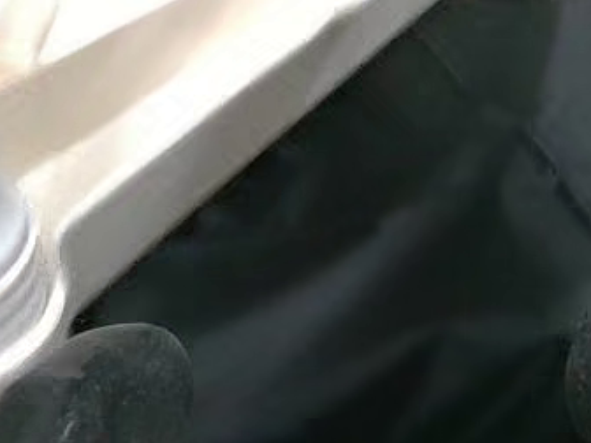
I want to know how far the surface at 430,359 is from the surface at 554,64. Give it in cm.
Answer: 18.1
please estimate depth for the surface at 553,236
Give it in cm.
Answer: 23.0
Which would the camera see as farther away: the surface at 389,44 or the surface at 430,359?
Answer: surface at 389,44
